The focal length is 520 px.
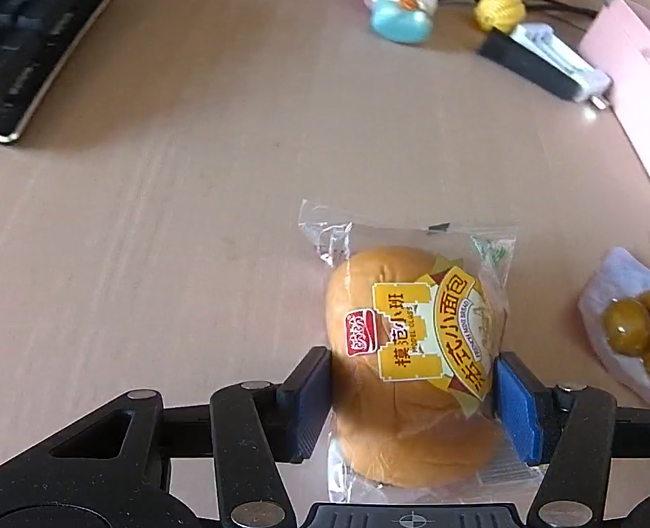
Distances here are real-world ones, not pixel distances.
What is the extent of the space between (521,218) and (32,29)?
9.71 inches

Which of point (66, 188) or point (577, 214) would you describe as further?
point (577, 214)

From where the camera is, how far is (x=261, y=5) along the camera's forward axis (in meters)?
0.297

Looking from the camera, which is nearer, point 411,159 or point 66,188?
point 66,188

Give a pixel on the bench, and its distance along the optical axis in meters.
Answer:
(131, 231), 0.187 meters

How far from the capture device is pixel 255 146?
0.227 meters

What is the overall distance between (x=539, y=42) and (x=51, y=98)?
34.7 cm

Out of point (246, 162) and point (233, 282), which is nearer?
point (233, 282)

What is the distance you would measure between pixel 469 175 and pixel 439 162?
16mm

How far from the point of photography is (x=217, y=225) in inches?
7.81

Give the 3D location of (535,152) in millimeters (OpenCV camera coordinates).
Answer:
(120, -65, 282)

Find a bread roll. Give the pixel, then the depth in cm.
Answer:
(410, 370), 12.8 cm

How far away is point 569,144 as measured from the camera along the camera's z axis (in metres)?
0.299

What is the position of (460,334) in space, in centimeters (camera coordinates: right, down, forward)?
(3.5, 1.8, 13.1)

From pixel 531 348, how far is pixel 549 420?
110 mm

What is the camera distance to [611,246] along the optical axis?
0.251 m

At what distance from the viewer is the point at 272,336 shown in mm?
178

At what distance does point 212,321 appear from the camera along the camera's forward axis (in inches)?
6.92

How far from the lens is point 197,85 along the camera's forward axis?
0.241m
